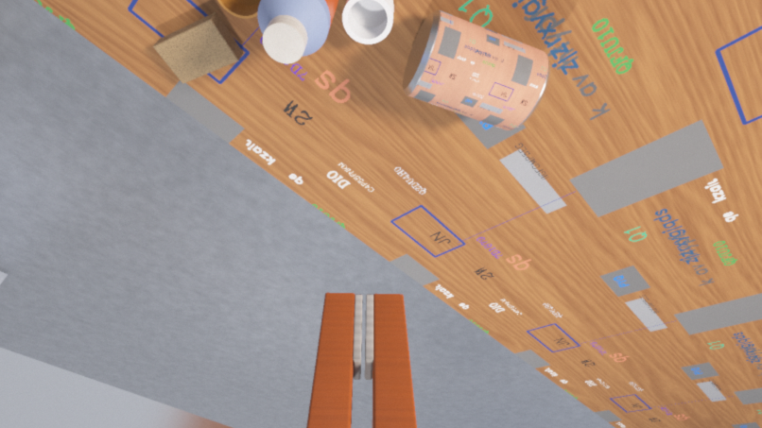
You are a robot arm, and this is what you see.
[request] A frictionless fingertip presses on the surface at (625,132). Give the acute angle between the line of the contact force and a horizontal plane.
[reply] around 90 degrees
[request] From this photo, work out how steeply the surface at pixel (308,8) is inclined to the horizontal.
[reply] around 57 degrees
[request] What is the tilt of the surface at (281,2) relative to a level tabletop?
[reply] around 57 degrees
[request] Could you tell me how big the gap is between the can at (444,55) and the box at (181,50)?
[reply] around 0.16 meters
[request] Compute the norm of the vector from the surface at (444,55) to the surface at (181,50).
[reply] around 0.26 meters
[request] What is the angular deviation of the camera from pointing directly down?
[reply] around 48 degrees
